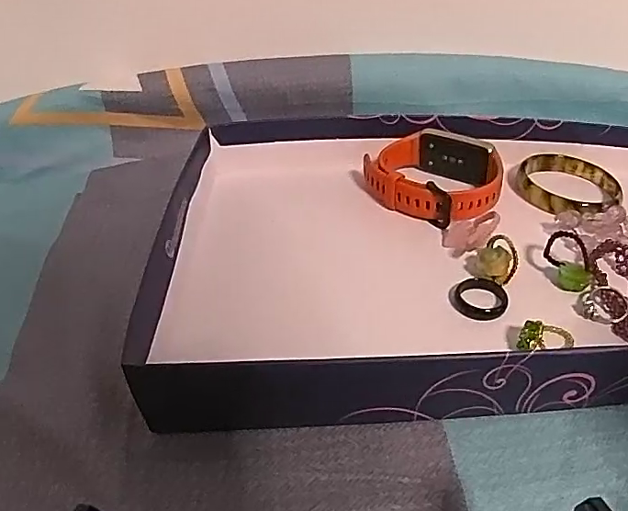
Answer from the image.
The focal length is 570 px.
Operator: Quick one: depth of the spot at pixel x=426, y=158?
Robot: ~31.1 cm
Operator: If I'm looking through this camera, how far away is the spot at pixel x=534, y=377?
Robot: ~16.5 cm
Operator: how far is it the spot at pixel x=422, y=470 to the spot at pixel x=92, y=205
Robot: ~23.6 cm
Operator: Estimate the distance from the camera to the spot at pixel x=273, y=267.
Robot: ~24.7 cm
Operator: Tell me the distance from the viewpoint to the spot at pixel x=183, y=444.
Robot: ~17.4 cm
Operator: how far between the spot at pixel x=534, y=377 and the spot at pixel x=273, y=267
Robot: ~12.4 cm
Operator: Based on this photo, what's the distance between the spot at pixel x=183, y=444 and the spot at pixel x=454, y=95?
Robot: ~29.7 cm
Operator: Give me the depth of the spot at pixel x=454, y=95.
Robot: ~37.2 cm
